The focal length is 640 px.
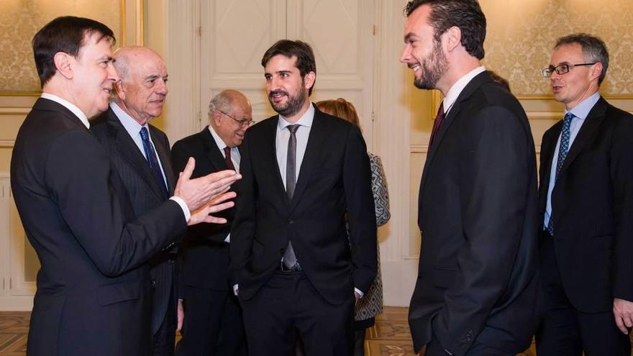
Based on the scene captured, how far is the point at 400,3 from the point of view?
5.73 meters

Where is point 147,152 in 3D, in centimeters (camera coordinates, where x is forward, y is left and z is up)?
(274, 73, 11)

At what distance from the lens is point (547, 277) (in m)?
3.15

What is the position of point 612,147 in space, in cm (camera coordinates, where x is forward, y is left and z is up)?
(299, -139, 14)

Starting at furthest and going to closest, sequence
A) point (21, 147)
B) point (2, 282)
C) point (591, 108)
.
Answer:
point (2, 282), point (591, 108), point (21, 147)

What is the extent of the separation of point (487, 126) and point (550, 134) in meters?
1.72

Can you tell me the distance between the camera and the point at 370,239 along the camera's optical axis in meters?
3.10

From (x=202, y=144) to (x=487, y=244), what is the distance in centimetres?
238

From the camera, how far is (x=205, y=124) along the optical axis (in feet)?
19.3

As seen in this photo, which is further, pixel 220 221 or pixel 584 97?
pixel 584 97

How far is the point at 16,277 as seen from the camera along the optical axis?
5.62 m

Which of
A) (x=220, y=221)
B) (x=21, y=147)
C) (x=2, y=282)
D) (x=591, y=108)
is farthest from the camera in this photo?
(x=2, y=282)

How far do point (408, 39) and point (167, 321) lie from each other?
152cm

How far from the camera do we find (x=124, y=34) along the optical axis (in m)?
5.63

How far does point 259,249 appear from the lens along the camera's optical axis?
3.01 metres

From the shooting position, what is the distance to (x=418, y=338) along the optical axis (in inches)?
79.4

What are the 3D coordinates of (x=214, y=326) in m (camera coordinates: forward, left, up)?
(3.66, 0.59, -0.85)

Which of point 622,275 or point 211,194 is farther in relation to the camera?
point 622,275

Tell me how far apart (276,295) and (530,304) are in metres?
1.30

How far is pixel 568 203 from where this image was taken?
304 centimetres

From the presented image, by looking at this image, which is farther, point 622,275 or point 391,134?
point 391,134

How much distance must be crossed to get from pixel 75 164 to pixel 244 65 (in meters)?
4.10

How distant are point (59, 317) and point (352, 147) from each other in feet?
5.18
